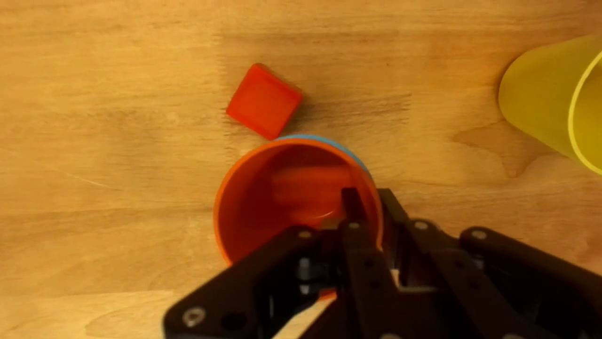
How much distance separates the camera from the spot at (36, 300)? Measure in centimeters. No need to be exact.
30 centimeters.
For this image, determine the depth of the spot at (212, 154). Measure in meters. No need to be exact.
0.26 meters.
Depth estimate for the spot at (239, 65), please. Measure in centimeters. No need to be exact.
24 centimeters.
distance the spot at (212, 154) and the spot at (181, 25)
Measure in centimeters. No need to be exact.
9 centimeters.
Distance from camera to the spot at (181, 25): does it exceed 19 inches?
No.
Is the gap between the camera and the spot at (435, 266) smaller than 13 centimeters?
Yes.
